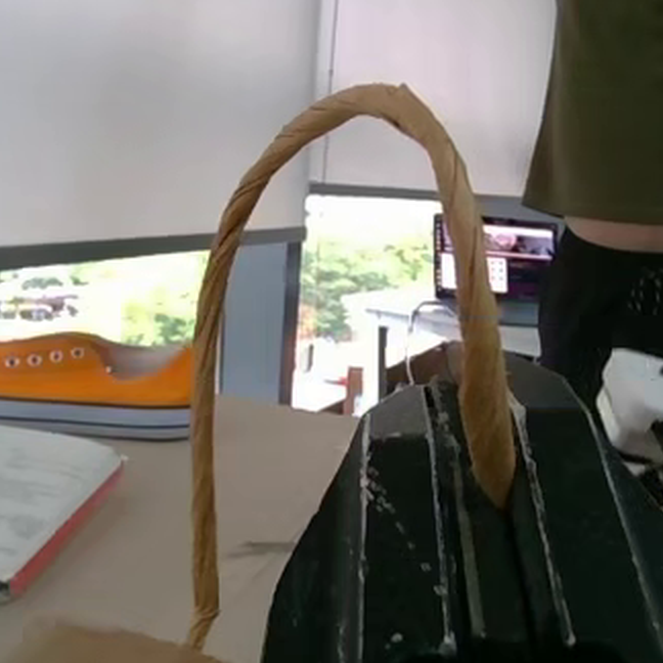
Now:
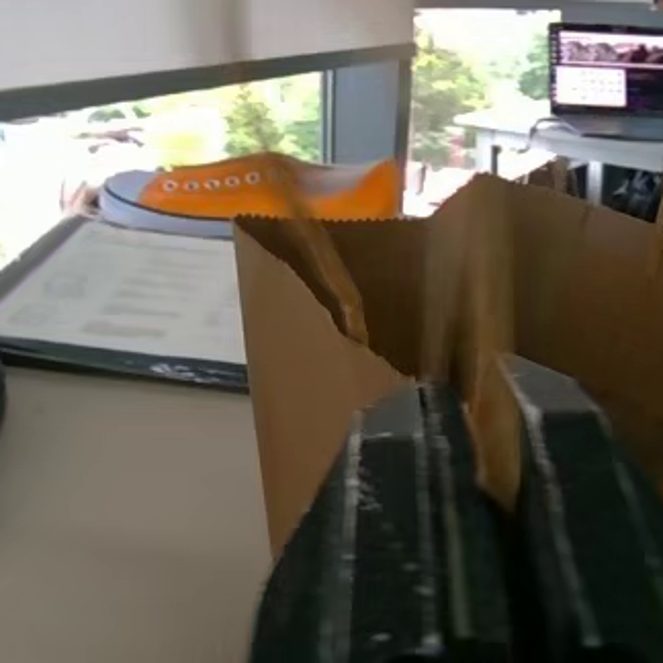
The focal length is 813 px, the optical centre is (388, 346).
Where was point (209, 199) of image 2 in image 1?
[6, 378]
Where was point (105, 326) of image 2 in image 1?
out of view
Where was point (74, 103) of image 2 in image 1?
out of view
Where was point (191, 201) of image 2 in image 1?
out of view
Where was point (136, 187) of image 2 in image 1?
out of view
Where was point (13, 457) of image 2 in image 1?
out of view
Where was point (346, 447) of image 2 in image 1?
on the gripper
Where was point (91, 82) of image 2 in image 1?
out of view
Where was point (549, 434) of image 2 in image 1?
on the gripper
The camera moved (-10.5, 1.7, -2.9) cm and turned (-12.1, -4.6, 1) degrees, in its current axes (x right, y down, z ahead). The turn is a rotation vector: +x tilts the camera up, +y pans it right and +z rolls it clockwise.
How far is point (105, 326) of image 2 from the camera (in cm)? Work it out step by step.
Match in image 1: out of view, so can't triangulate
Estimated depth ≈ 49.2 cm
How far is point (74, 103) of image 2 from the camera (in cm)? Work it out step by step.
Match in image 1: out of view, so can't triangulate
Estimated depth ≈ 84.9 cm
